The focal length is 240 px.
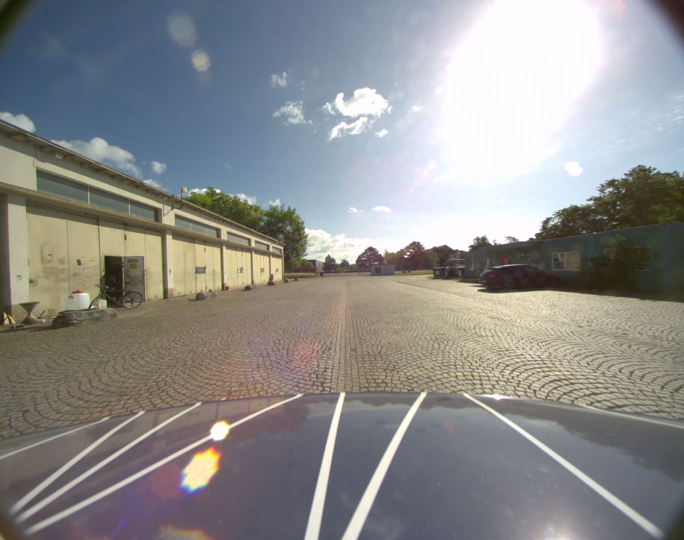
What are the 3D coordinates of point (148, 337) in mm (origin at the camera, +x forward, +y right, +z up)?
(5999, -4874, -1624)

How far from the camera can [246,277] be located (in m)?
23.2

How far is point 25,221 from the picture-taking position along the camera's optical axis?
7.35m

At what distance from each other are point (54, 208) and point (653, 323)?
18002mm

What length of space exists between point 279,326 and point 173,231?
10505mm

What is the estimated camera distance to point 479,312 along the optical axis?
8.53 metres

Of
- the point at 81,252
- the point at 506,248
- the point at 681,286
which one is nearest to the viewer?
the point at 81,252

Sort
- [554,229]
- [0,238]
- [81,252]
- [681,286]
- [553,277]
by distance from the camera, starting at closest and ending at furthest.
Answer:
[0,238], [81,252], [681,286], [553,277], [554,229]

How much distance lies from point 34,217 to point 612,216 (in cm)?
5357

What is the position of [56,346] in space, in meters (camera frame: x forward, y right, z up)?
(5.31, -6.35, -1.64)

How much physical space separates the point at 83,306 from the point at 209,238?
33.4 feet

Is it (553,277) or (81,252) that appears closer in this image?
(81,252)

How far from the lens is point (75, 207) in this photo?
8.28m

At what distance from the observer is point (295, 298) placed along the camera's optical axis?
1395cm

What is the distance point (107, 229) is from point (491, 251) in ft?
84.9

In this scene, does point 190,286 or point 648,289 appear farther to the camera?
point 190,286

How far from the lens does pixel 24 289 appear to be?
7.14 metres

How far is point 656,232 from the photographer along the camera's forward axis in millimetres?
10531

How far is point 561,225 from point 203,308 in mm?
47442

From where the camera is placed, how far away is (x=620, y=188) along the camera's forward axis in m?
32.0

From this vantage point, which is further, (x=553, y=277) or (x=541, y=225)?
(x=541, y=225)

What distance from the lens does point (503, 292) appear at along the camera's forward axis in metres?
13.5

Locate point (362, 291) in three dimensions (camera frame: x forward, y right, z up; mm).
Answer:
(17196, 1344, -1342)
